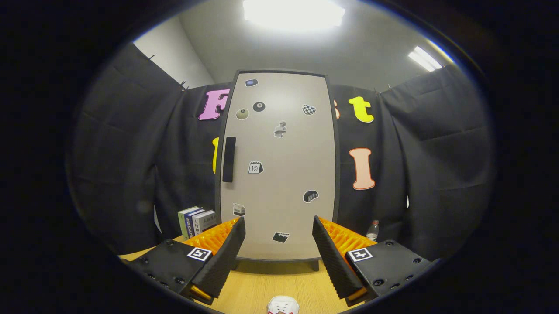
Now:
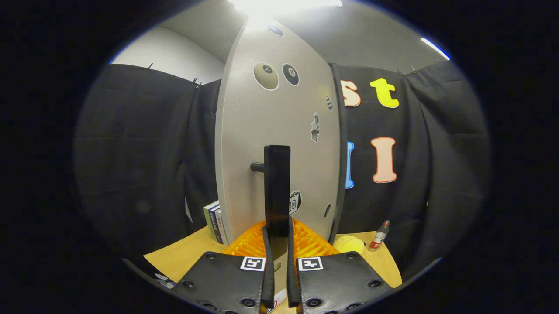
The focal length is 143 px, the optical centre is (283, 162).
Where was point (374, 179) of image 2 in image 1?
[354, 186]
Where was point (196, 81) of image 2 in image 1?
[184, 85]
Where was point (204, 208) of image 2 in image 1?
[179, 213]
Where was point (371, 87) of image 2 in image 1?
[350, 103]
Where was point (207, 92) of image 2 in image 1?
[193, 97]
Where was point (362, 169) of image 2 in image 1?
[341, 177]
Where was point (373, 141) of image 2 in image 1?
[351, 152]
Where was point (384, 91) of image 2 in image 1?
[360, 108]
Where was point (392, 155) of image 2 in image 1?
[369, 164]
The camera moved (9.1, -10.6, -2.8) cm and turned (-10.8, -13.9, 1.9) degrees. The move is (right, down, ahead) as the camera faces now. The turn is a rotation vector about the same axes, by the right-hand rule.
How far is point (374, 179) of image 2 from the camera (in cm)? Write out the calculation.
In image 1: (354, 186)
Lens distortion: too large to triangulate
Estimated depth ≈ 74.7 cm
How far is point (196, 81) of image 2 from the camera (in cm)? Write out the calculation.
In image 1: (184, 85)
Lens distortion: too large to triangulate
Estimated depth ≈ 103.2 cm
